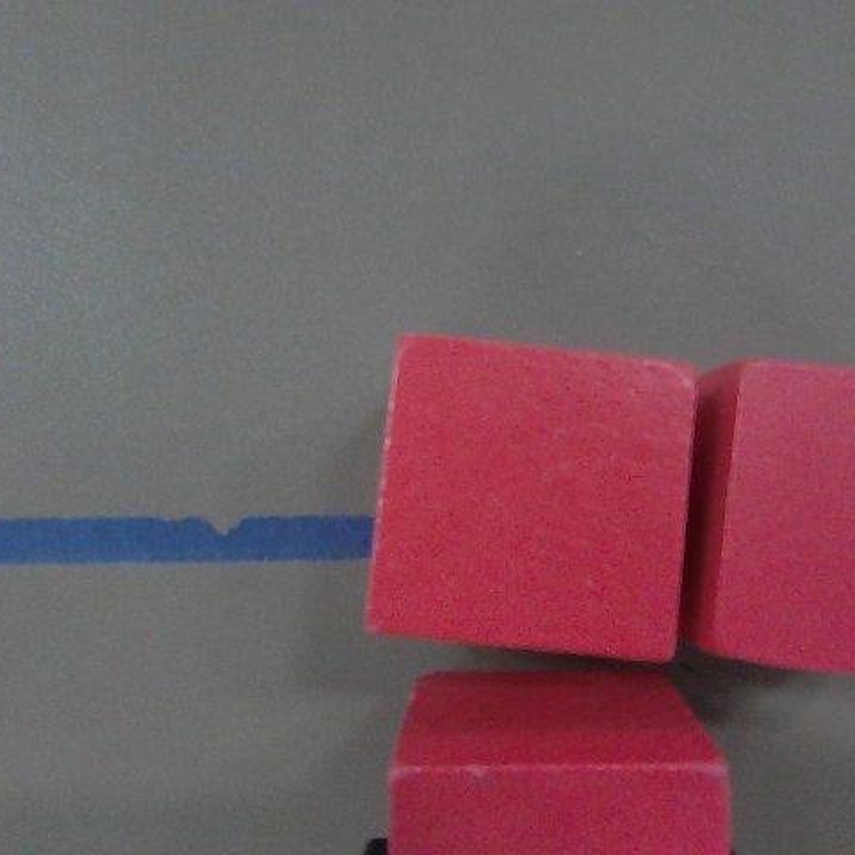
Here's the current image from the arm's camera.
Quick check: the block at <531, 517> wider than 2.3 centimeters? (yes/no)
Yes

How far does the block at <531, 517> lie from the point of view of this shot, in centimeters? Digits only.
13.6

